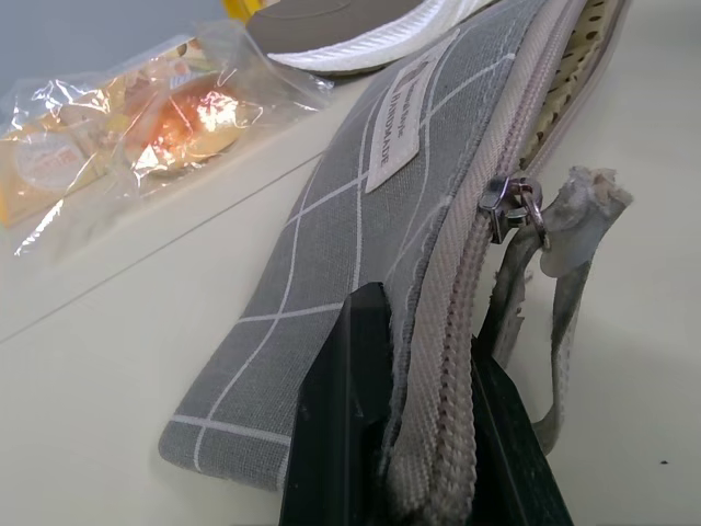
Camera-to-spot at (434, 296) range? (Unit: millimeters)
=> ~67 mm
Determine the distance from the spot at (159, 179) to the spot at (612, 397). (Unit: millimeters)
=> ~294 mm
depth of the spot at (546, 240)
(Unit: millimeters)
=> ~72 mm
